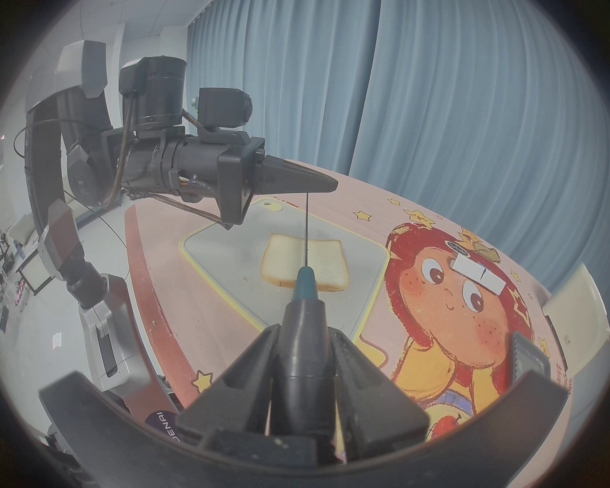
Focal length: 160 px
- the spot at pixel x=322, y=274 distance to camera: 183 mm
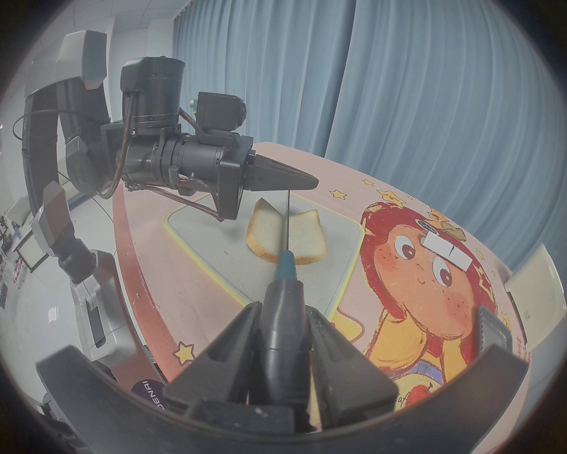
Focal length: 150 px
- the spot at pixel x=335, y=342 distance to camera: 54 mm
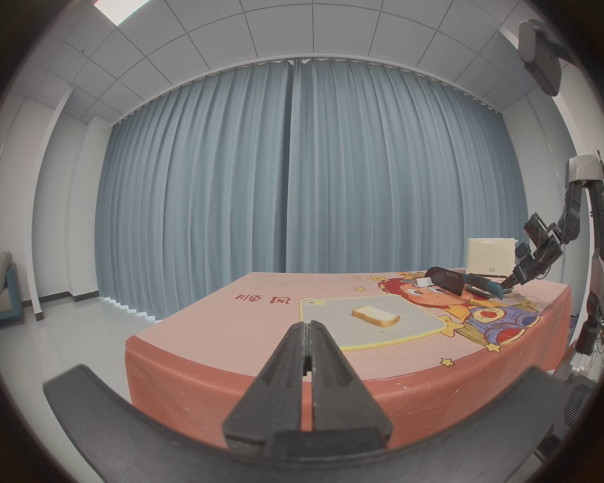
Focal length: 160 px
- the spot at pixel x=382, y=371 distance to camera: 145 mm
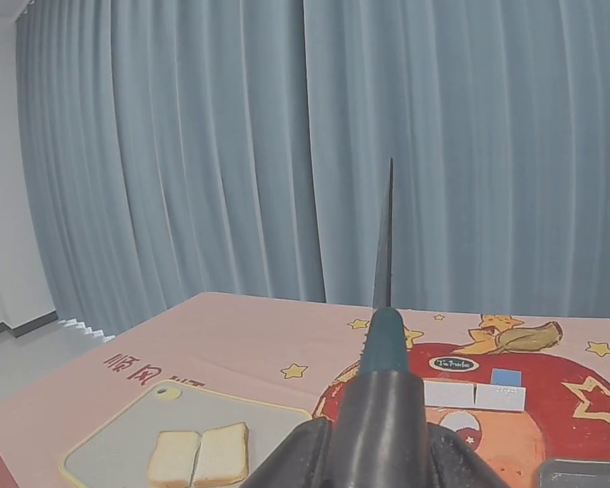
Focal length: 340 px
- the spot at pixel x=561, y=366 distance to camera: 341 mm
